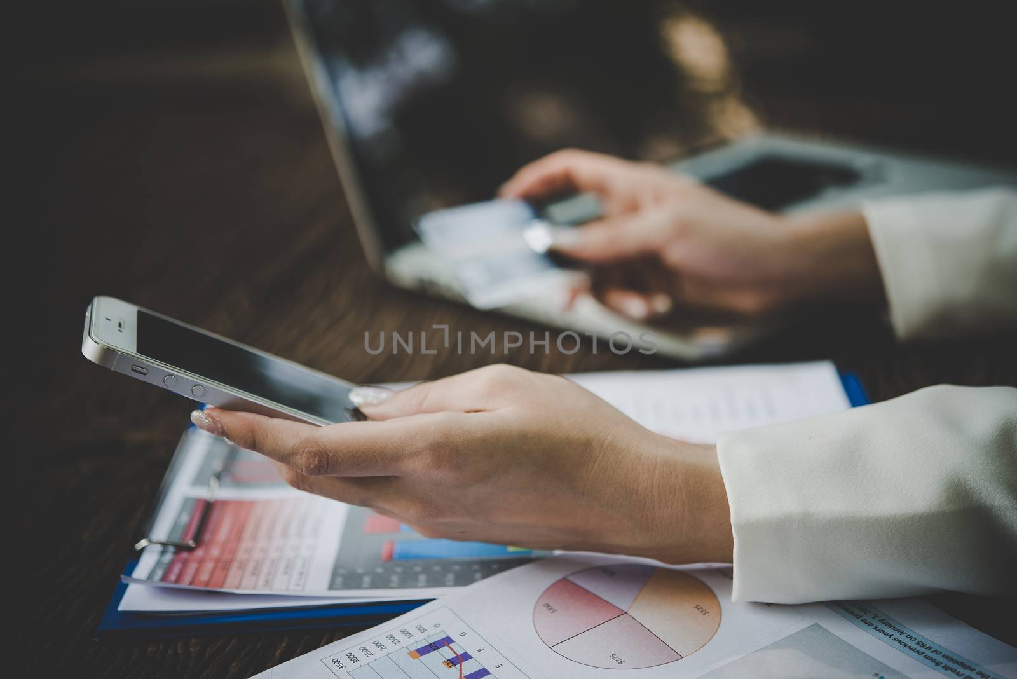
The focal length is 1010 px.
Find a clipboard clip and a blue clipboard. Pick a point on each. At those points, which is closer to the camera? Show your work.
Clipboard clip: at (204, 507), depth: about 35.8 cm
Blue clipboard: at (296, 616), depth: about 31.2 cm
Compare the depths: 31.2 < 35.8
Closer to the camera: blue clipboard
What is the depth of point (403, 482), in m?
0.32
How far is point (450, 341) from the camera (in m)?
0.47
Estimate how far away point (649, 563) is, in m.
0.33
